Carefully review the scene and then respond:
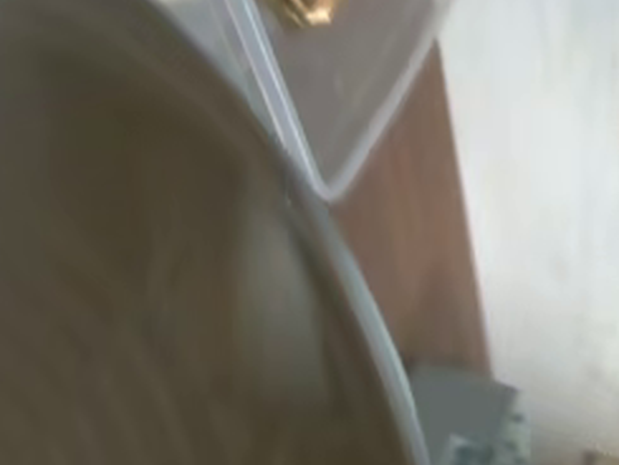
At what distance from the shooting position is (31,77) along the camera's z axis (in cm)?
13.2

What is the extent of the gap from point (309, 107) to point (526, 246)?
1.733 feet

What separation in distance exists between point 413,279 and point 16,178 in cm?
58.5

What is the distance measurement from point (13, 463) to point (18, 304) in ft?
0.089

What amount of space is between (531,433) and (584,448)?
0.078m

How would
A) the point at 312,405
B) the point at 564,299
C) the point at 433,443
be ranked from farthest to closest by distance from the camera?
1. the point at 564,299
2. the point at 433,443
3. the point at 312,405

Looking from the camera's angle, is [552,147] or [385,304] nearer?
[385,304]

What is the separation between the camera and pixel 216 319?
12.2 centimetres

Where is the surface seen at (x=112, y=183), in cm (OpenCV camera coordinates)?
(-2.8, -0.7, 12.9)

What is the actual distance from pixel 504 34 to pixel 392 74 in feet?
1.059

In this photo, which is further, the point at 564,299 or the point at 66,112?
the point at 564,299

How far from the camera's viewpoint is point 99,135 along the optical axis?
5.05 inches

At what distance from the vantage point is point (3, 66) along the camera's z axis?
13.3 cm

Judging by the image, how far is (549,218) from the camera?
0.774 m

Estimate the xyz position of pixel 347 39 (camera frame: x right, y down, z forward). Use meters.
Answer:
(0.018, -0.084, 0.366)

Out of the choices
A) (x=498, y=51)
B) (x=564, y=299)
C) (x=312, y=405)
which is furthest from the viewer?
(x=564, y=299)

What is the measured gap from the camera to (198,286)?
0.123 meters

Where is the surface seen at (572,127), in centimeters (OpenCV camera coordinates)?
(22.3, -9.0, 67.7)

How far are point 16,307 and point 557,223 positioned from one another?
698mm

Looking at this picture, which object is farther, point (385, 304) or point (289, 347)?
point (385, 304)

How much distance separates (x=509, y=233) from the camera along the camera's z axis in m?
0.817

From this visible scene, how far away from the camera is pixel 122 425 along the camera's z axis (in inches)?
5.19

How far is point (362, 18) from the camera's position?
37.4 cm
